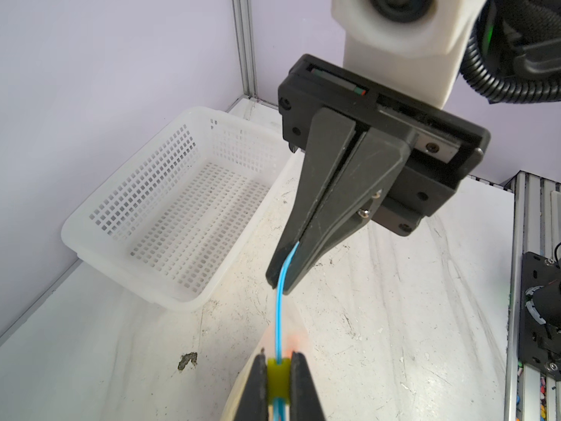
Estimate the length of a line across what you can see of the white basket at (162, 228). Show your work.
Real size ≈ 35.2 cm
Edges: (121, 284), (232, 116)
Size in the image = √((232 - 121)² + (284 - 116)²) = 201 px
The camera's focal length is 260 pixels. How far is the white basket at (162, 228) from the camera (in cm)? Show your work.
Depth = focal length × real size / size in the image = 260 × 35.2 / 201 = 45.5 cm
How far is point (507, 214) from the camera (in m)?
0.534
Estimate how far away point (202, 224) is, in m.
0.511
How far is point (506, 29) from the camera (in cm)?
13.1
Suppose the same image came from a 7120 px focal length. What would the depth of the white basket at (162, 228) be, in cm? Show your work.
Depth = focal length × real size / size in the image = 7120 × 35.2 / 201 = 1246.9 cm
